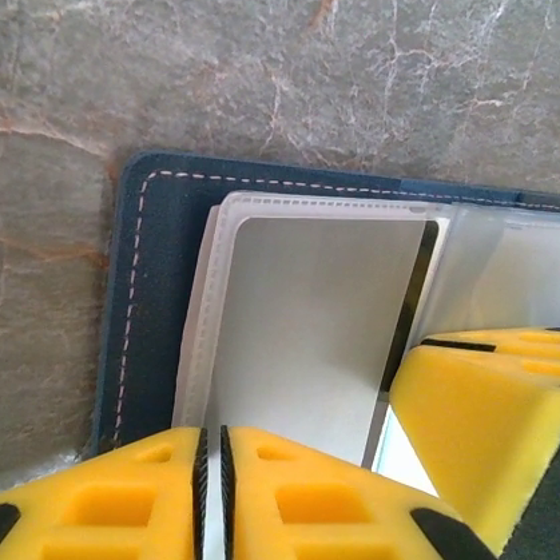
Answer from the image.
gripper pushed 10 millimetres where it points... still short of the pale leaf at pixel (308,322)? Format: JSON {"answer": true}
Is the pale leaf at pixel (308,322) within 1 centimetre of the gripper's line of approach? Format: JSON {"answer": false}
